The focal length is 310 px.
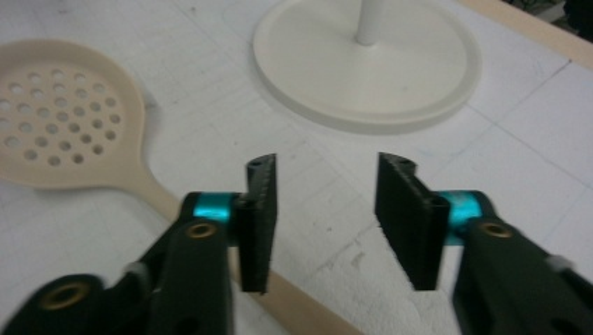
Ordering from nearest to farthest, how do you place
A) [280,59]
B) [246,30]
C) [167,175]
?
[167,175], [280,59], [246,30]

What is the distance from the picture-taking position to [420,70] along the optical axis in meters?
0.256

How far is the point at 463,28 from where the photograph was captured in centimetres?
29.1

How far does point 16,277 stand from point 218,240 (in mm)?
185

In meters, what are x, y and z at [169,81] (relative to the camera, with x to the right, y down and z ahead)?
(-0.109, -0.074, 0.262)

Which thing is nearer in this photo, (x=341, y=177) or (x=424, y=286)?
(x=424, y=286)

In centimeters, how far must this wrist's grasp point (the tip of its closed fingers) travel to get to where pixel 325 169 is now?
10.2

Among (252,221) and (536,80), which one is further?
(536,80)

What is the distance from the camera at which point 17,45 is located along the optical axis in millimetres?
195

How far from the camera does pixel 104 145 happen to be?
219 mm

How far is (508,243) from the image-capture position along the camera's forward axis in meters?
0.063

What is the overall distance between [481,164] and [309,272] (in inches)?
5.82

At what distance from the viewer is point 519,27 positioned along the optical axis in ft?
1.051

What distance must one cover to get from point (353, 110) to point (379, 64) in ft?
0.203

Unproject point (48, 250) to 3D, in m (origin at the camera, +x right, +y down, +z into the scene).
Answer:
(-0.147, 0.050, 0.179)

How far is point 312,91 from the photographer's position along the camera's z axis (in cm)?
24.1

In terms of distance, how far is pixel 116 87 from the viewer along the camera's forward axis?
22.5 centimetres

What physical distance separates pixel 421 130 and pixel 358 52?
0.300 ft

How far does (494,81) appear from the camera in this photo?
0.268 meters

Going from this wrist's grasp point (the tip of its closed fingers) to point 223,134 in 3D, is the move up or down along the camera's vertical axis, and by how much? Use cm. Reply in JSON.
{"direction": "up", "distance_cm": 3.1}

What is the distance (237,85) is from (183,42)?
0.276ft

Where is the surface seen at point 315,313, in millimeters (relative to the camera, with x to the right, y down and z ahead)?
(10, 78, 162)

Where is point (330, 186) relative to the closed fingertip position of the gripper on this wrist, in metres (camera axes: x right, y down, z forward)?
(0.015, 0.006, 0.094)

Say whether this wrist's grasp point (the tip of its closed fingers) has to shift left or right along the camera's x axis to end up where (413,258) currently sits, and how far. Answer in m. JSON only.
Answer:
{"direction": "right", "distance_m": 0.021}

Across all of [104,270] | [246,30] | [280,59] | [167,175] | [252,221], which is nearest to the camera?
[252,221]

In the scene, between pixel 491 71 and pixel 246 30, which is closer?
pixel 491 71

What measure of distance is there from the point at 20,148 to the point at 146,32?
0.540ft
